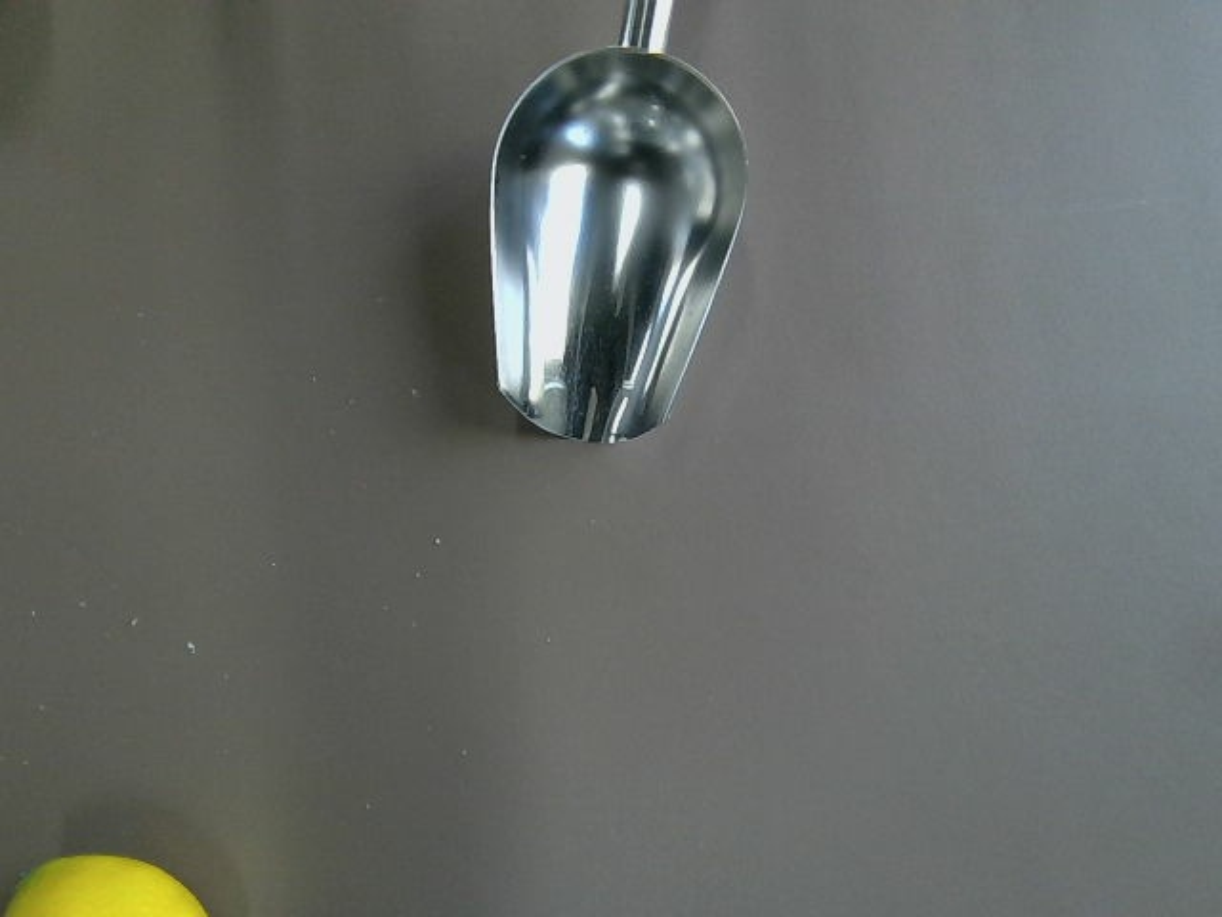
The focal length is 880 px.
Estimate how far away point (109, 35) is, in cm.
39.1
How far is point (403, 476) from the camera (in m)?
0.370
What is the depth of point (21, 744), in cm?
37.1
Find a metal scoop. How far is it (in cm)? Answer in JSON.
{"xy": [621, 157], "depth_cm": 34.7}
